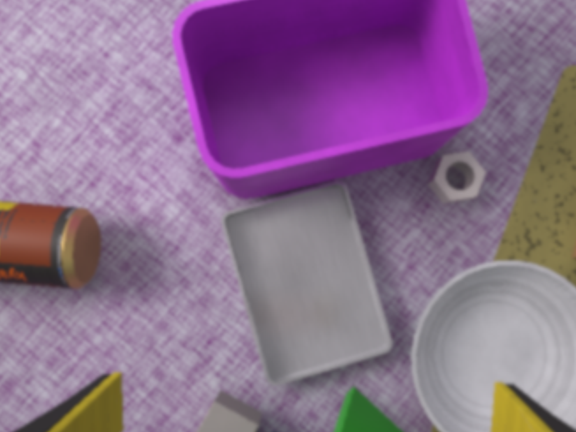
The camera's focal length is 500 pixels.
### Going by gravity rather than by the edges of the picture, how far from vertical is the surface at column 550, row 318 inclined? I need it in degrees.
54

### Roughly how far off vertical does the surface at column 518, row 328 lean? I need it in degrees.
90

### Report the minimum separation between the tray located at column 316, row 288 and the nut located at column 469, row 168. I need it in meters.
0.06

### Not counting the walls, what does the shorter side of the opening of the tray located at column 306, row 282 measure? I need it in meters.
0.09

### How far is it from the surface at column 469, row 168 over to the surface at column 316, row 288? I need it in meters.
0.14

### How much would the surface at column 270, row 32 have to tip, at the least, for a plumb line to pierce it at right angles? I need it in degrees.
90

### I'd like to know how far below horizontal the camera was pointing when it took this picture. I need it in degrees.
83

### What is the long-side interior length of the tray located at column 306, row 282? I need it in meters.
0.12

